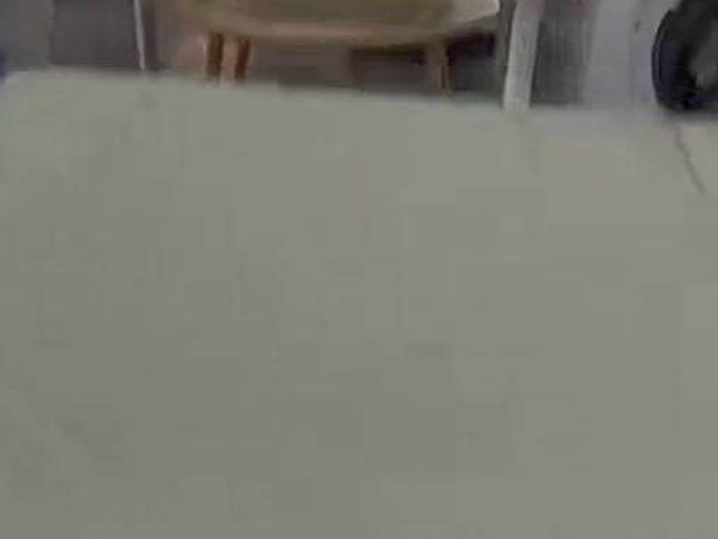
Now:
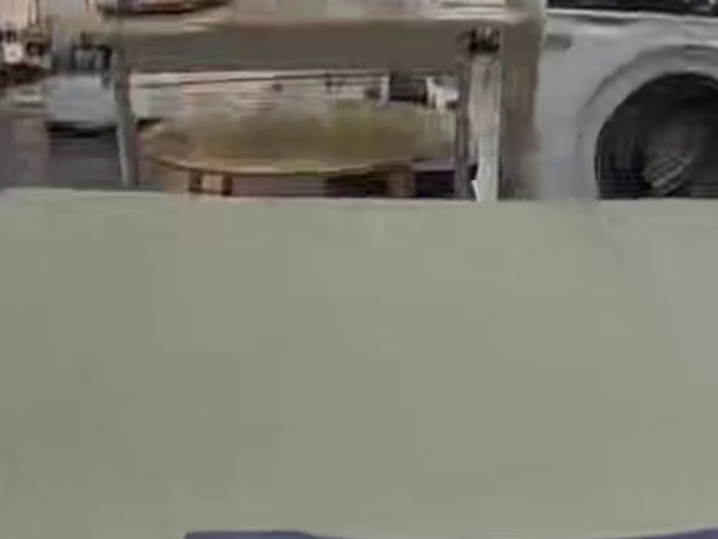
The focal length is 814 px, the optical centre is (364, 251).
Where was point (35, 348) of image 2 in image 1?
[61, 302]
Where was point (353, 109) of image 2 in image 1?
out of view
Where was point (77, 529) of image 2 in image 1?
out of view
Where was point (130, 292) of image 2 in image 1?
[167, 222]
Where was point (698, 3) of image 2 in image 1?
out of view
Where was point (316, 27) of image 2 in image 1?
out of view
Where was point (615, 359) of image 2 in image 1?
out of view
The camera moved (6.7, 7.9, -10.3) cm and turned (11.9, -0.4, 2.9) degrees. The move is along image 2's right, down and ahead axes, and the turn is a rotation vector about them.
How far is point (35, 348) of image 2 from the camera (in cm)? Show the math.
In image 1: (61, 302)
Lens distortion: too large to triangulate
Depth by eye ≈ 63.3 cm
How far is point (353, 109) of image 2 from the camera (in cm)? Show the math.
In image 1: out of view, so can't triangulate
Depth by eye ≈ 214.1 cm
